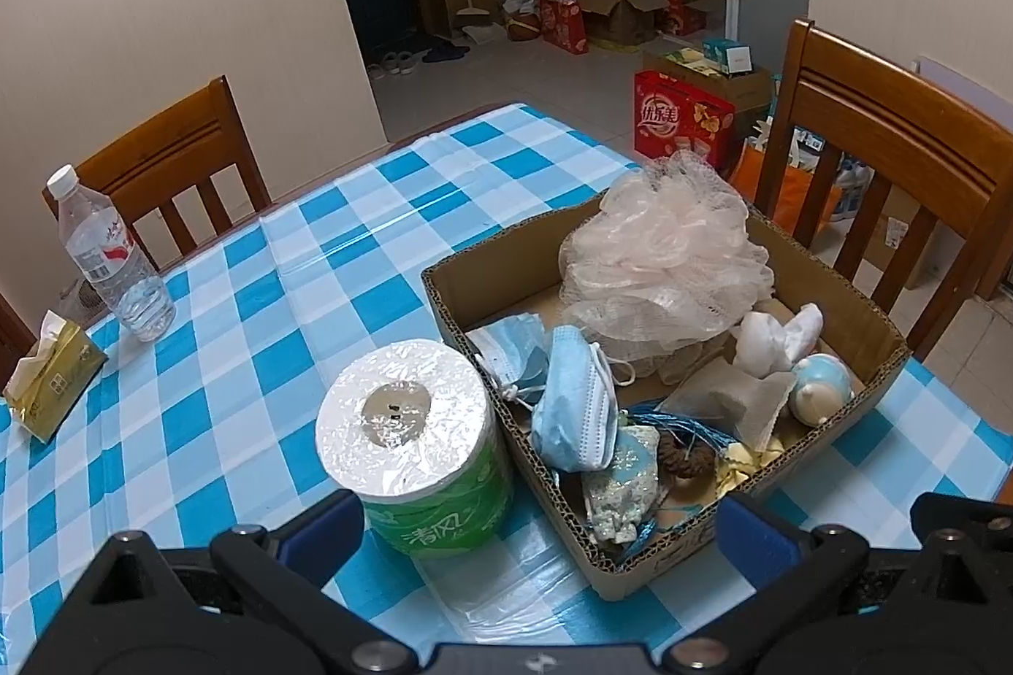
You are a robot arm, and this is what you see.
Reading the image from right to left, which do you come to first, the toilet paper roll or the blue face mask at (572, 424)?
the blue face mask
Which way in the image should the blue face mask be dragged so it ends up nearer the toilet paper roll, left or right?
left
